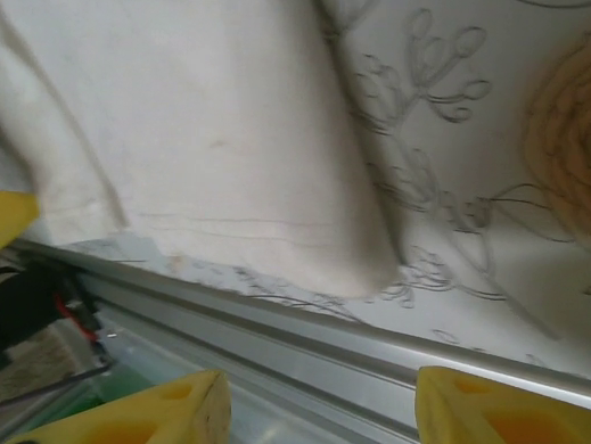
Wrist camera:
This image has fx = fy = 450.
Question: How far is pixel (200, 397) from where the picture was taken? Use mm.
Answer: 77

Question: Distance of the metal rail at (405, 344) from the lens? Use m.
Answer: 0.130

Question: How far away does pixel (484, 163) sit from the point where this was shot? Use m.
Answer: 0.084

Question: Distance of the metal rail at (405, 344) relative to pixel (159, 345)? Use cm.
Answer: 23.8

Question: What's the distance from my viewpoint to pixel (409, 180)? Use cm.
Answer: 9.8

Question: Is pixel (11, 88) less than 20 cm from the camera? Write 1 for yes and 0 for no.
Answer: 0

